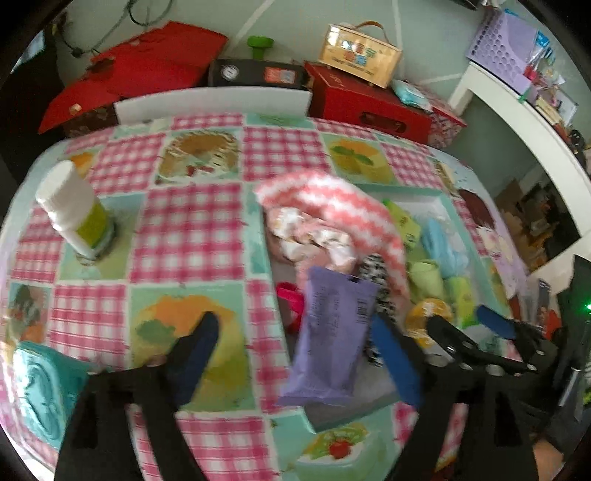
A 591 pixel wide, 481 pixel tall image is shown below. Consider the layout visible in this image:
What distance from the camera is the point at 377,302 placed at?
0.19 meters

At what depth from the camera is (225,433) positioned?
0.14 metres

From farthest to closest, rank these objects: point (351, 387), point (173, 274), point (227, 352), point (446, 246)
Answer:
point (446, 246) → point (173, 274) → point (227, 352) → point (351, 387)

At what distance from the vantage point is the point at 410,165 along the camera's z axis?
36.5 cm

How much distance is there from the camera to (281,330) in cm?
17.2

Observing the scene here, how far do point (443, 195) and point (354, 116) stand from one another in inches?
11.27

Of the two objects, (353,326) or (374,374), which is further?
(374,374)

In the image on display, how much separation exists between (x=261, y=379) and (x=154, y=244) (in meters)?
0.17

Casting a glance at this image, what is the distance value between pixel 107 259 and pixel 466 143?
1335 millimetres

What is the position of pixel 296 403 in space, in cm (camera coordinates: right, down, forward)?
(0.1, 10.3, 13.3)

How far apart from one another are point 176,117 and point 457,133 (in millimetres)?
828

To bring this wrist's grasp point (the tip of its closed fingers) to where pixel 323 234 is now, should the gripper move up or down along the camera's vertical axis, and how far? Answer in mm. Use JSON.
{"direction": "up", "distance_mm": 51}

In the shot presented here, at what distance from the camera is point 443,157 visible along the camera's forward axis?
428mm

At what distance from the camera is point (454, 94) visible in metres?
0.52

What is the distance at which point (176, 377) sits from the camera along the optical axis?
0.212ft

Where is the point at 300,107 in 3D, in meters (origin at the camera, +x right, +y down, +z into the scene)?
(0.013, -0.295, 0.387)

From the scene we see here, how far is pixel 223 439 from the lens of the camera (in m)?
0.14

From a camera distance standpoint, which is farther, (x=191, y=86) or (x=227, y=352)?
(x=191, y=86)

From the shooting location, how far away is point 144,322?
0.558 feet

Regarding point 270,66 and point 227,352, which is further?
point 270,66

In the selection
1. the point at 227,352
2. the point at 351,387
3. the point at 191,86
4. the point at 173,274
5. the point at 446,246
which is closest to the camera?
the point at 351,387

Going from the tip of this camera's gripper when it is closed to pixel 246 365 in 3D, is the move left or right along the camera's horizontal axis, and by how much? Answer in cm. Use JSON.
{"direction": "left", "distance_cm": 4.0}

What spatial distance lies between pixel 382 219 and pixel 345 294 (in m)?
0.08

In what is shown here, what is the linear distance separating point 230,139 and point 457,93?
0.83 meters

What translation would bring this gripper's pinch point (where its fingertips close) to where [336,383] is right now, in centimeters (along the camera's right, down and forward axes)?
(2.9, 5.4, 0.6)

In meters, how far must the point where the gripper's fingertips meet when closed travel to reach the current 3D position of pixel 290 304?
0.04

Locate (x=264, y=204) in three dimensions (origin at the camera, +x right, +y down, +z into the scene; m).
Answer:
(-0.028, -0.048, 0.210)
